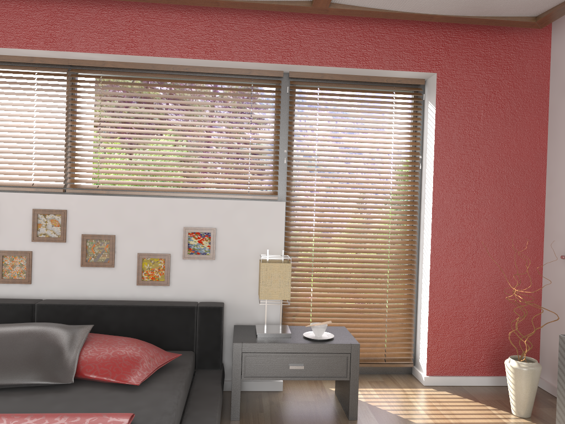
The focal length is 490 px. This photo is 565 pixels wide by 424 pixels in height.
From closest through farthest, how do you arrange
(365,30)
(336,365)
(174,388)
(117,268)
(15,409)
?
1. (15,409)
2. (174,388)
3. (336,365)
4. (117,268)
5. (365,30)

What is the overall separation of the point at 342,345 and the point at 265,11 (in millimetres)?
2145

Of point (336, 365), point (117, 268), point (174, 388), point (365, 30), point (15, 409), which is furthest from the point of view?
point (365, 30)

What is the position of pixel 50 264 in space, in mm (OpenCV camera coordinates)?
(-1418, 322, 2991)

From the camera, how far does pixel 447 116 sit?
3.29 metres

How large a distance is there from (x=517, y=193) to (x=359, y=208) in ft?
3.51

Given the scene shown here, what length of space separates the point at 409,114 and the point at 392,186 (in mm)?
522

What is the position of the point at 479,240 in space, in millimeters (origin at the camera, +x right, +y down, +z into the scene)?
(1336, 193, 3322)

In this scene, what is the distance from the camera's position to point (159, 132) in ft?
10.8

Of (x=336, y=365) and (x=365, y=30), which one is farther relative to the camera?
(x=365, y=30)

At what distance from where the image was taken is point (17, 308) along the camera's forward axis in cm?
280

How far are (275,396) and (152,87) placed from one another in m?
2.19

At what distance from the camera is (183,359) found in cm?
269

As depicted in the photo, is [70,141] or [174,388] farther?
[70,141]

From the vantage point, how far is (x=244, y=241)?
10.1 ft

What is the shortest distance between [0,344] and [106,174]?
1390mm

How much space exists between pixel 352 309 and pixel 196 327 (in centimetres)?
114

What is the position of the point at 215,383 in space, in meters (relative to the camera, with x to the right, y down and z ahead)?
(-0.37, 0.94, 2.68)

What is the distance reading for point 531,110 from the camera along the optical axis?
3344 millimetres

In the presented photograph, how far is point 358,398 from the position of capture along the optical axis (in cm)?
302

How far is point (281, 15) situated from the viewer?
10.5 ft

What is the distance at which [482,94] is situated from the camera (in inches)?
130
